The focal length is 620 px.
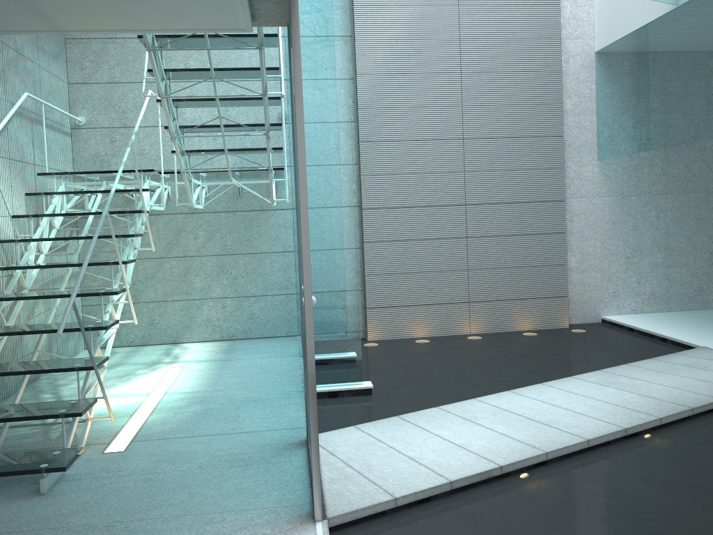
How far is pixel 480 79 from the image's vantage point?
5.83 metres

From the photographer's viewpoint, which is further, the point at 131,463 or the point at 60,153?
the point at 60,153

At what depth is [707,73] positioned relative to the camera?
4558 mm

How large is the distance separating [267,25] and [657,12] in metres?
3.71

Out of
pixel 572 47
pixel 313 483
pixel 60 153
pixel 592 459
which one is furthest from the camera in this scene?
pixel 572 47

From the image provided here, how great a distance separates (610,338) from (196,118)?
424cm

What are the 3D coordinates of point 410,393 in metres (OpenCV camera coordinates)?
(0.35, 0.96, 4.02)

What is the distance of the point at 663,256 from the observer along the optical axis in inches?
248

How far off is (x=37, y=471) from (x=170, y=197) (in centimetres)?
346

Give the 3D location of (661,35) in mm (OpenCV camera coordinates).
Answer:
(2508, -1736, 5081)

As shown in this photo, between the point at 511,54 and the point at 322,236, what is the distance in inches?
120

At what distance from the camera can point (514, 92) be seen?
5880mm

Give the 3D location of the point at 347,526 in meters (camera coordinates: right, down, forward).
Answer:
(-0.04, 1.05, 2.31)

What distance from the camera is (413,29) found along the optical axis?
575cm

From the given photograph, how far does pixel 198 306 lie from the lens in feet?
19.0

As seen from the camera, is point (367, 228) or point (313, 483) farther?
point (367, 228)

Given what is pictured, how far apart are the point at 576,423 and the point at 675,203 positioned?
13.3 feet

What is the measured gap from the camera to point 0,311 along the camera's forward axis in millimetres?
3598

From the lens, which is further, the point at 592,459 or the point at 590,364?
the point at 590,364

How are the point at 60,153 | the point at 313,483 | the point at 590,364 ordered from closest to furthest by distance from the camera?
the point at 313,483 → the point at 590,364 → the point at 60,153

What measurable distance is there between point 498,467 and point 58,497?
1.84 m

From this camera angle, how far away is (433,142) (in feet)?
19.1

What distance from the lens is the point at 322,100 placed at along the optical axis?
3972 millimetres
